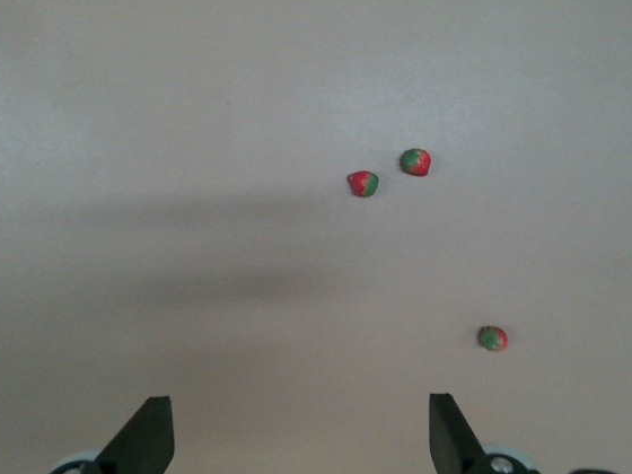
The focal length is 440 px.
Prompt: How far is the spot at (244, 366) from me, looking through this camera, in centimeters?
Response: approx. 58.5 cm

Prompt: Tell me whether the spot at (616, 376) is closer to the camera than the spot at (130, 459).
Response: nope

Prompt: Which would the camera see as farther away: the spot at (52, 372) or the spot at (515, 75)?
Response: the spot at (52, 372)

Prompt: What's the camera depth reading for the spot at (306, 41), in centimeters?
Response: approx. 50.6 cm

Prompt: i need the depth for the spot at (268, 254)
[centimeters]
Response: approx. 55.5 cm

